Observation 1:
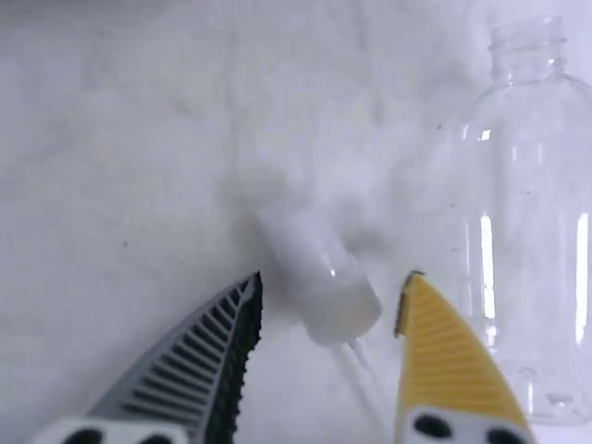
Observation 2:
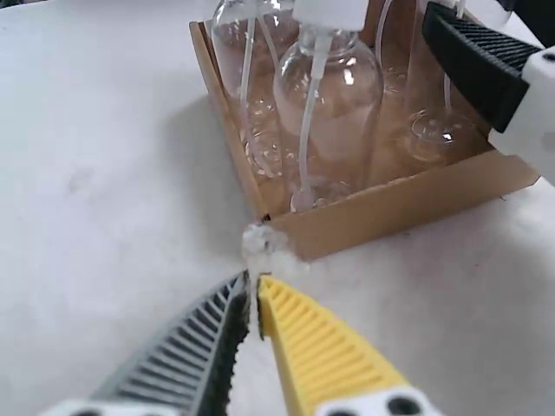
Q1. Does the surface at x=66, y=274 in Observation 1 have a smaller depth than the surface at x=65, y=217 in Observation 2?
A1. yes

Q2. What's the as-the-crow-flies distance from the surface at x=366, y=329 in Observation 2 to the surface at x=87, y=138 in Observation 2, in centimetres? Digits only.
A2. 21.8

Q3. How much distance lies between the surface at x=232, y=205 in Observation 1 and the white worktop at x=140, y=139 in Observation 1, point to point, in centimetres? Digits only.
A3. 3.2

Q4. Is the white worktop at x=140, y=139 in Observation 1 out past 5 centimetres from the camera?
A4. yes

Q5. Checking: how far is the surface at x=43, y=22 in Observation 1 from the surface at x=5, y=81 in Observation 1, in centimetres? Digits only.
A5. 1.9

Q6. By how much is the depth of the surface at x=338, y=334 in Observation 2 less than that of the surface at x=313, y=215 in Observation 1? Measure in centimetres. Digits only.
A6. 3.8

